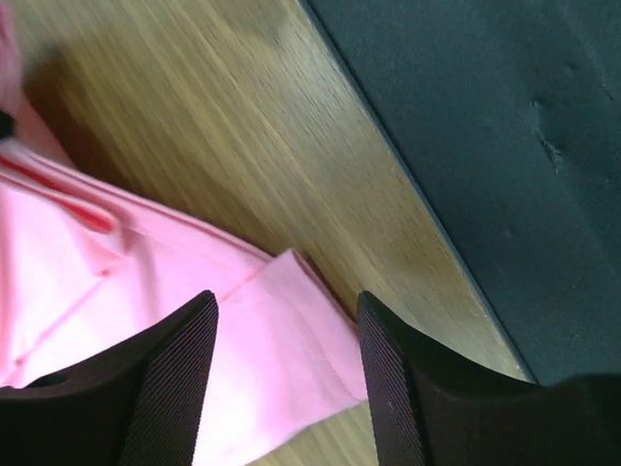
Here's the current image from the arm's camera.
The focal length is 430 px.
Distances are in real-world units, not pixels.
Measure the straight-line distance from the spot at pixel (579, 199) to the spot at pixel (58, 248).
I get 256 mm.
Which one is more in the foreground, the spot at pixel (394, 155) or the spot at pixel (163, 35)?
That's the spot at pixel (394, 155).
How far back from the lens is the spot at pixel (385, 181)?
Estimated at 158 mm.
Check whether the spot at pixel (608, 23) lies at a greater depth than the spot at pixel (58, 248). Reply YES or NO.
NO
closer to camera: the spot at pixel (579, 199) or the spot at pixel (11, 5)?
Looks like the spot at pixel (579, 199).
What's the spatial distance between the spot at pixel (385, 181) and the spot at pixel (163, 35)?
It comes to 113 mm.
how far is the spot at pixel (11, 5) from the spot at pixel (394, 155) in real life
That's roughly 204 mm.
